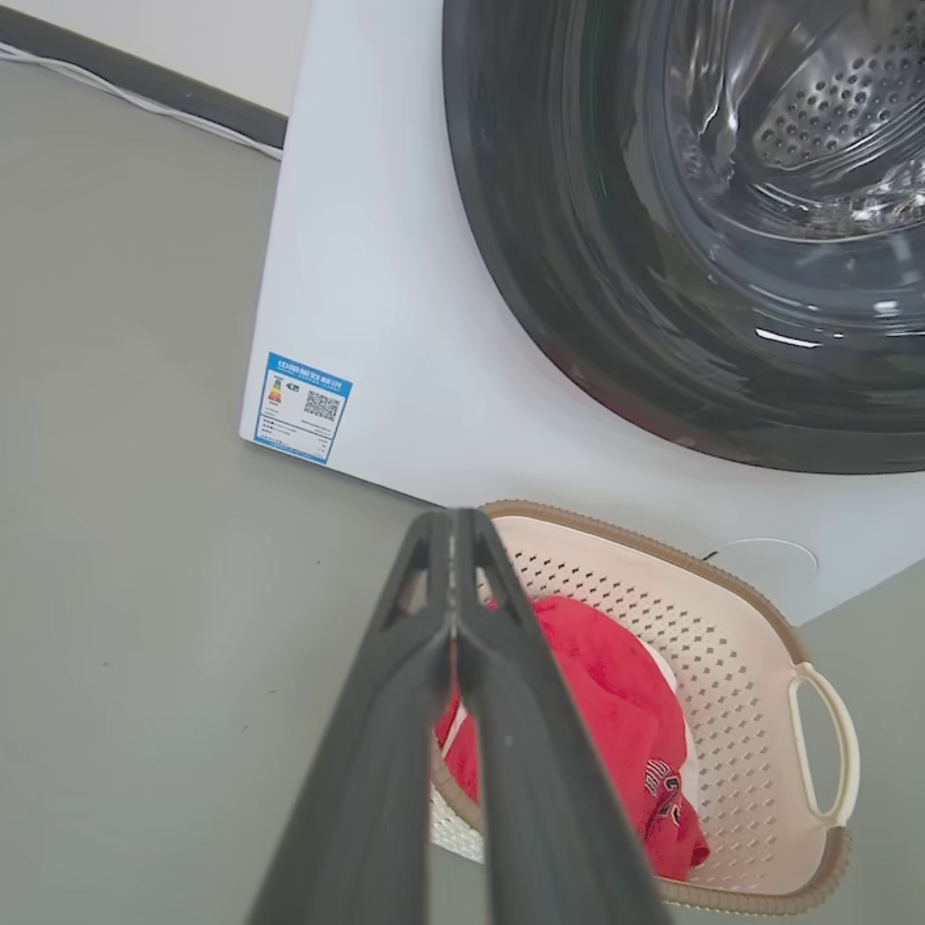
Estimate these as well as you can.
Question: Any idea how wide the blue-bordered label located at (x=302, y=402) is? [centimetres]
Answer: 6.8 cm.

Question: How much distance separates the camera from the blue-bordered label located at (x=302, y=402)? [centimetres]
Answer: 54.5 cm.

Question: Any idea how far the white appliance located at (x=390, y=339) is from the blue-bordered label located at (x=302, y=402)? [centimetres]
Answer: 10.7 cm.

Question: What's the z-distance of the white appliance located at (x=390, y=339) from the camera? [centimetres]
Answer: 48.6 cm.

